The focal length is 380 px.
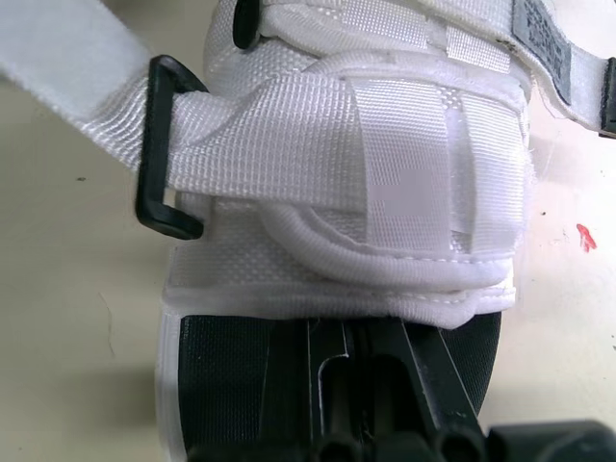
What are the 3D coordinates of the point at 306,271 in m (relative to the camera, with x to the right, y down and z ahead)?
(-0.001, 0.008, 0.071)

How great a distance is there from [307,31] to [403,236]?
0.142 ft

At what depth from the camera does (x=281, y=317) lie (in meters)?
0.074

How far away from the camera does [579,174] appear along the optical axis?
16.1 centimetres

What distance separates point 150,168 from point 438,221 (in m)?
0.052

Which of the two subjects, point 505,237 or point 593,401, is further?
point 593,401

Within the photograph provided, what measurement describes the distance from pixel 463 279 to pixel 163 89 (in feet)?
0.215

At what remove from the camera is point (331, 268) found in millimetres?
67

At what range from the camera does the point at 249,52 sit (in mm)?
74

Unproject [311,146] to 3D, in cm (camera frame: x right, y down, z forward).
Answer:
(0.0, -1.5, 6.7)

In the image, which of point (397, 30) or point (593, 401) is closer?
point (397, 30)

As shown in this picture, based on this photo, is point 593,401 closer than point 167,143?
No

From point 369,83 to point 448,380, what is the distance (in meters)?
0.054

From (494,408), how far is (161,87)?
0.449ft

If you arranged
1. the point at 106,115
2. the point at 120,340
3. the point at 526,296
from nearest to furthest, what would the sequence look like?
the point at 106,115 → the point at 120,340 → the point at 526,296

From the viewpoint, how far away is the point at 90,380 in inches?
4.02

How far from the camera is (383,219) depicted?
0.067 metres

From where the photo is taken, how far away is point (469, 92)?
0.258ft

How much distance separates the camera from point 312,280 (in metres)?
0.071

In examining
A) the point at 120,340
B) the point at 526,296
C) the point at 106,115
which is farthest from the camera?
the point at 526,296

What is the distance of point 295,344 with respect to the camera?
0.221ft

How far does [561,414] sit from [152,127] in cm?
15.8

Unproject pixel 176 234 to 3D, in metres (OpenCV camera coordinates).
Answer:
(-0.025, 0.000, 0.070)
